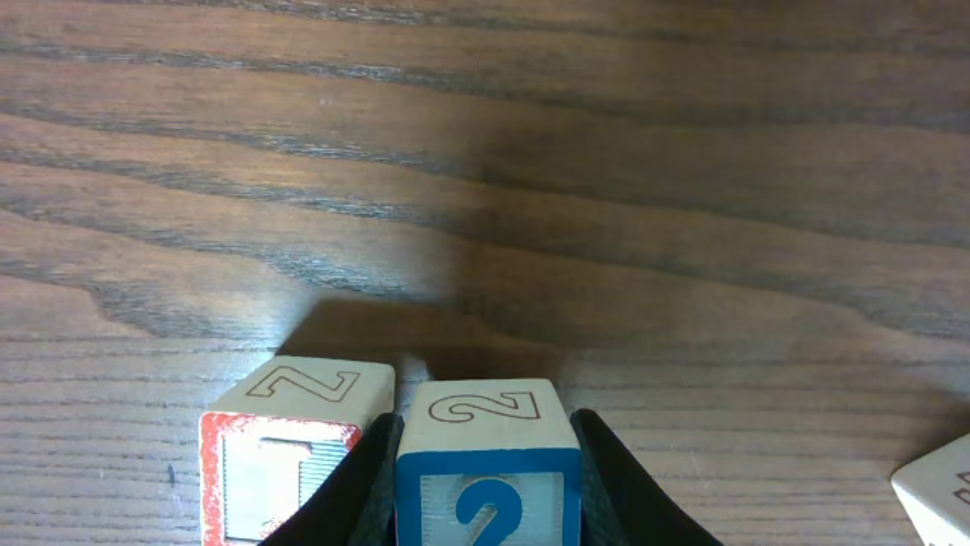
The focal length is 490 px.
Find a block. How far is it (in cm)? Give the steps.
Pixel: (487, 475)
Edges: (397, 462), (579, 462)
Size in pixels = 579 − 397 = 182 px
Physical size ≈ 2.8 cm
Distance = focal length × physical size ÷ size in pixels = 490 × 2.8 ÷ 182 = 7.5 cm
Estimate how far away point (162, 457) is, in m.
0.122
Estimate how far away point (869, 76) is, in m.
0.104
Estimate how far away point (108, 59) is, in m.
0.107
